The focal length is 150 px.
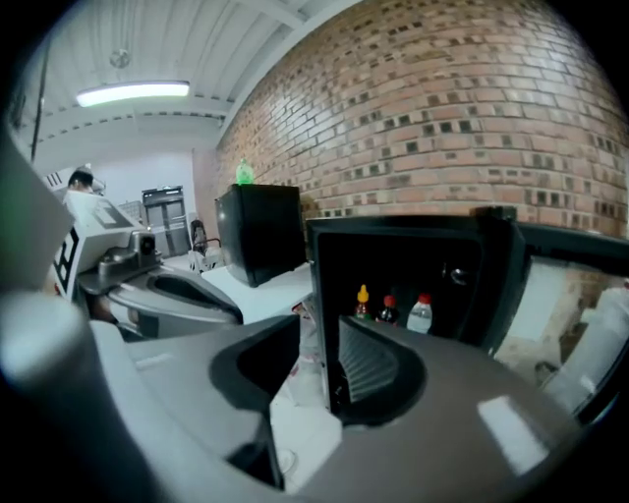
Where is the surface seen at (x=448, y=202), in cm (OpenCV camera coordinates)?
(46.8, -15.4, 41.1)

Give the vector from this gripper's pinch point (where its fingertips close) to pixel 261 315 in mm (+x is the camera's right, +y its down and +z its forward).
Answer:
(-183, 191, 372)

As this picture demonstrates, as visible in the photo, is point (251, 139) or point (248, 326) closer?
point (248, 326)

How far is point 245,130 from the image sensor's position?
49.77 inches

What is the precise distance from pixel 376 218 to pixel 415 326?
0.307 m

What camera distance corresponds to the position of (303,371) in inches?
32.29

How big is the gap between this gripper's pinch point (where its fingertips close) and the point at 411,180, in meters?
0.610

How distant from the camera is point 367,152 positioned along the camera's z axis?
0.570m

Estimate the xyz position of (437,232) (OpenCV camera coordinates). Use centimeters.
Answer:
(18.2, -2.1, 18.6)

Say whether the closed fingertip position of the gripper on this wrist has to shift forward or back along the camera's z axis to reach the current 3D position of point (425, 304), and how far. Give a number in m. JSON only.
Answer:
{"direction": "forward", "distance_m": 0.202}

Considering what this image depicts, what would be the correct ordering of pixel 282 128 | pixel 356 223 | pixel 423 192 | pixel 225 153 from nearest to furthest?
pixel 356 223 < pixel 423 192 < pixel 282 128 < pixel 225 153

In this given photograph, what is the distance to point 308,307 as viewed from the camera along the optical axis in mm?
738

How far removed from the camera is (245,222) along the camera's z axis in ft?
2.077

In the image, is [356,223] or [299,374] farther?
[299,374]

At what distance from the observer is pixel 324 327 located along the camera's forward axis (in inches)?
16.24

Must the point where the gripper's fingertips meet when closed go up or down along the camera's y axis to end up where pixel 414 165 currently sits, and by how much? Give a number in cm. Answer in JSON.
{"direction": "up", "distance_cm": 35.8}

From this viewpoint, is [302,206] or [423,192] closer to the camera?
[423,192]

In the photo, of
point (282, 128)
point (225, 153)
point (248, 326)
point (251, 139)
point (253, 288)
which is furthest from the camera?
point (225, 153)

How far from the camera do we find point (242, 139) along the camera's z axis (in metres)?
1.347

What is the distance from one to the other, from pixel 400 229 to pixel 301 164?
82.4 cm

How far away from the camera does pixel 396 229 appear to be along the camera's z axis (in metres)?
0.229

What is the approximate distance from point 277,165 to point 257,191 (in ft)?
1.633

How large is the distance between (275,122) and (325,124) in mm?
536

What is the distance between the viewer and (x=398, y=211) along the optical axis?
547mm

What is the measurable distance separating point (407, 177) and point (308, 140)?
1.985 feet

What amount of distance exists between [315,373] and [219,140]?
3235mm

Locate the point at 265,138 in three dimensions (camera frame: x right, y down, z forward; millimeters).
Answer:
(-417, -904, 1045)
